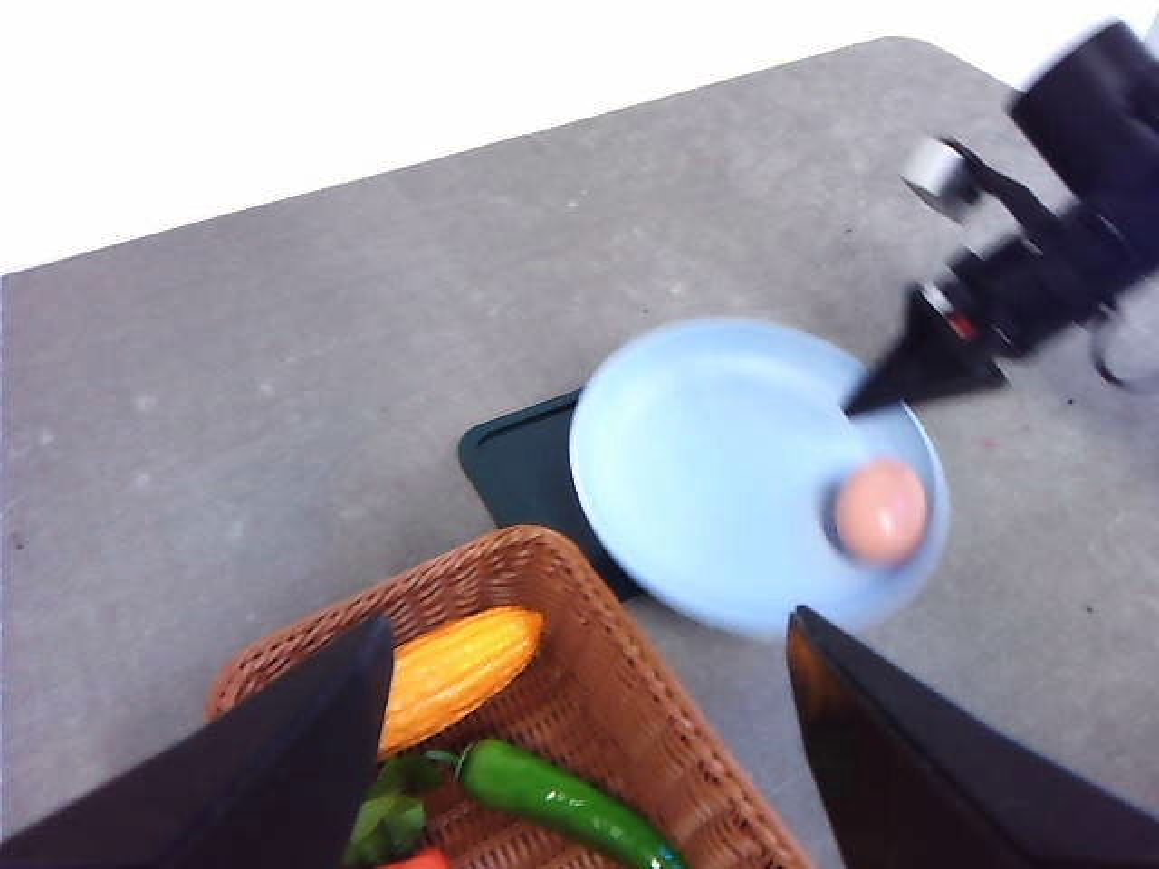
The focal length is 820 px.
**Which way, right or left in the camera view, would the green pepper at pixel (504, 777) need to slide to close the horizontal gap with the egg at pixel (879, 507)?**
right

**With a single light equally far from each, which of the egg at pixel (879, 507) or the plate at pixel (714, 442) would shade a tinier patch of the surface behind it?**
the egg

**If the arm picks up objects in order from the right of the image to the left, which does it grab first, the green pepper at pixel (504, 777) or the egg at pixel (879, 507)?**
the egg

